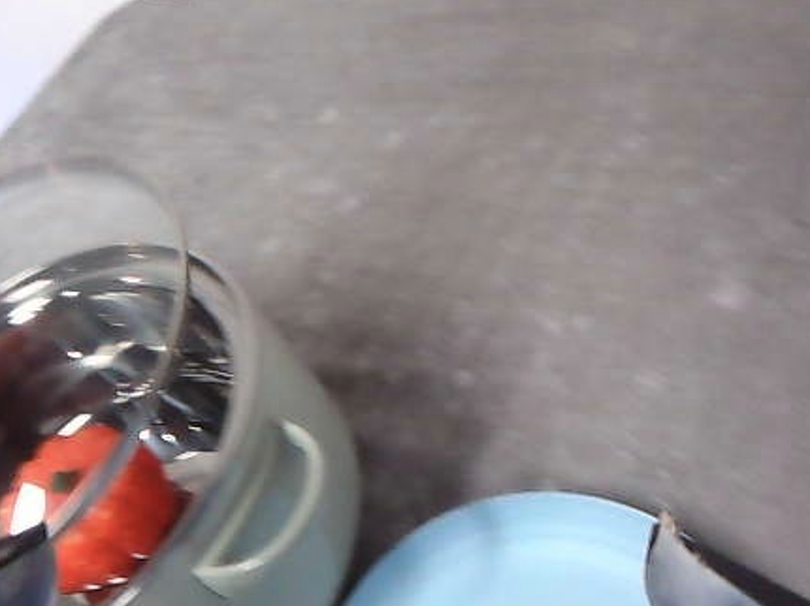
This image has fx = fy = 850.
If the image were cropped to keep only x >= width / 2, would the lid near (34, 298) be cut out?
yes
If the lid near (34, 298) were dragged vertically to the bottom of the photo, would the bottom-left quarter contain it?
yes
